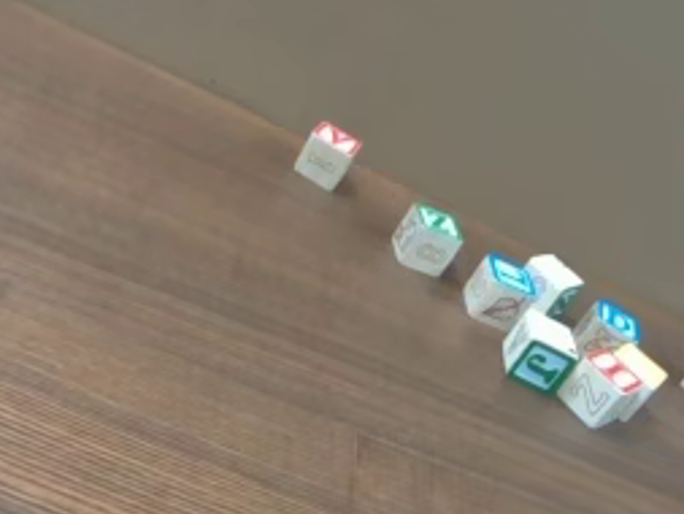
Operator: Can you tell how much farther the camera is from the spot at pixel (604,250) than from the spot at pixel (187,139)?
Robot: 0.129 m
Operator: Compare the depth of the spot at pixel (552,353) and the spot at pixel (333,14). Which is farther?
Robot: the spot at pixel (333,14)
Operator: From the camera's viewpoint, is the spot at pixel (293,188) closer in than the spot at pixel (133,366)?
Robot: no
